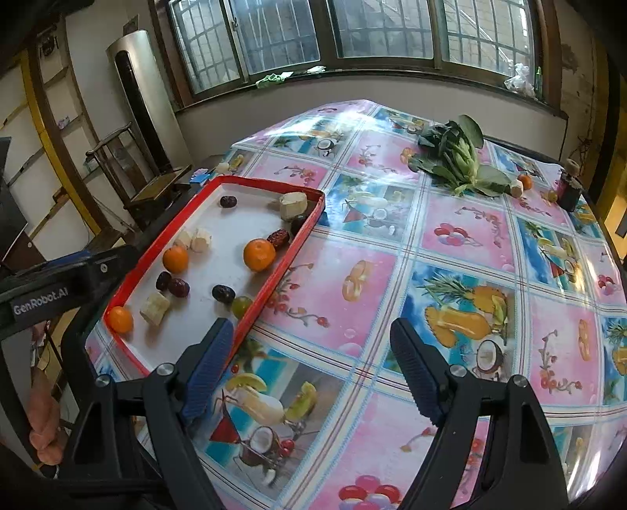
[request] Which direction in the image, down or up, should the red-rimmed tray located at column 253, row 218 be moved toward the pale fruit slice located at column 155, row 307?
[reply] down
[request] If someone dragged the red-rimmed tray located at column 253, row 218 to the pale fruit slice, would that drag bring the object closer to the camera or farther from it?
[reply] closer
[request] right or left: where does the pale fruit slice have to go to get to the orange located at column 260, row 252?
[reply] right
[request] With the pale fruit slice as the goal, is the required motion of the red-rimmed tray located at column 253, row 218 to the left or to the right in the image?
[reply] left
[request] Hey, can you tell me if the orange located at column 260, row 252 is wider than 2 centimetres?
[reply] Yep
